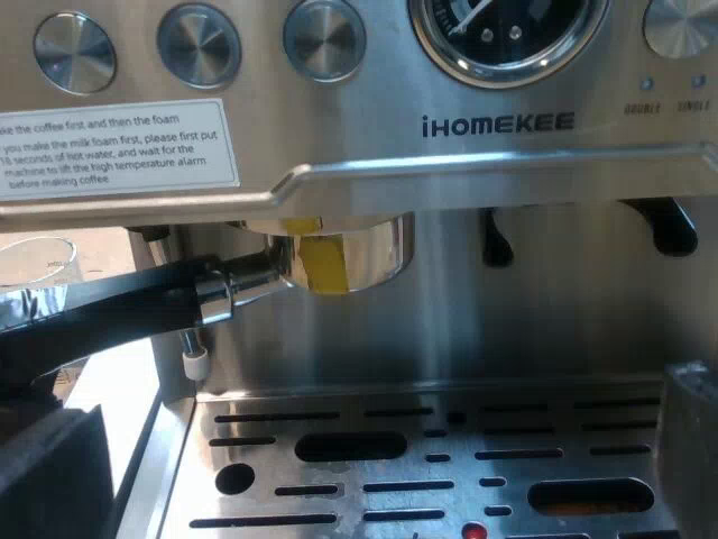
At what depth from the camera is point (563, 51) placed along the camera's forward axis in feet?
0.556

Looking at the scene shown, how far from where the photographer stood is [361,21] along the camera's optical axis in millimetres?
164

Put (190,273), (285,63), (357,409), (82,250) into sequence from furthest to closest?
(82,250)
(357,409)
(190,273)
(285,63)

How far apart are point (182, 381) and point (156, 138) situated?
0.224 metres

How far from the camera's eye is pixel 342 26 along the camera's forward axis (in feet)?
0.539

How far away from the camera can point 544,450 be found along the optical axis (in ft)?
1.099

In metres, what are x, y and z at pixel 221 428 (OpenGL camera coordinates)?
(-0.077, -0.076, -0.358)

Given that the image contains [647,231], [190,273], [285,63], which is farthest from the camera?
[647,231]

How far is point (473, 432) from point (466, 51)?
22.3cm

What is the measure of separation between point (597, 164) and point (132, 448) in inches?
10.96

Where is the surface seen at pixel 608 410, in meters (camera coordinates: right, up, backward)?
(0.123, -0.066, -0.353)

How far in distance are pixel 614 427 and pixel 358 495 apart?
0.132 meters

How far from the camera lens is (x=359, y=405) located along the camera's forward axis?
1.201ft

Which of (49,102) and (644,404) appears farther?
(644,404)

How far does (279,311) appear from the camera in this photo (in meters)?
0.351

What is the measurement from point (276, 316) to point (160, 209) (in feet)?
0.546

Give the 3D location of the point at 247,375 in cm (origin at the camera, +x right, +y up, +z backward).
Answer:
(-6.6, -5.1, -37.4)

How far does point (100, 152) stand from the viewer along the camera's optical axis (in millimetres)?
181

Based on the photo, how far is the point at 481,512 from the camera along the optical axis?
1.008ft

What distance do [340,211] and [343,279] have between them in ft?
0.176

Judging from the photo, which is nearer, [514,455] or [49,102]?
[49,102]

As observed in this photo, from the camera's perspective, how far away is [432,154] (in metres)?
0.183

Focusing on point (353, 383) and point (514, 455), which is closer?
point (514, 455)
